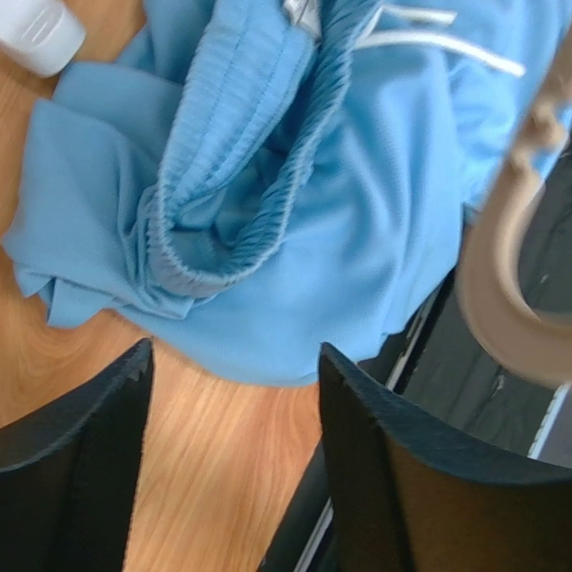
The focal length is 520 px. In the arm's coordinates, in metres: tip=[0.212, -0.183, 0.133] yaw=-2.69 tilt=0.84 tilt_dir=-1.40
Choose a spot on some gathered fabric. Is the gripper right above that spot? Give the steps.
Gathered fabric: at (260, 164)
Where the gripper would land: (175, 314)
Error right in the picture ≈ 0.039 m
Error up in the picture ≈ 0.072 m
Picture right, in the arm's axes = (cos(yaw), sin(yaw)) = (cos(-2.69), sin(-2.69)) = (-0.900, -0.436)
Picture up, in the arm's axes = (-sin(yaw), cos(yaw)) = (0.436, -0.900)
Move = error right · picture right + error up · picture up = 0.039 · (-0.900, -0.436) + 0.072 · (0.436, -0.900) = (-0.004, -0.082) m
Target = tip + move = (0.212, -0.183) + (-0.004, -0.082) = (0.208, -0.265) m
Distance to move = √((-0.004)² + (-0.082)²) = 0.082 m
Lined up (within 0.02 m)? 0.082 ≥ 0.02, so no
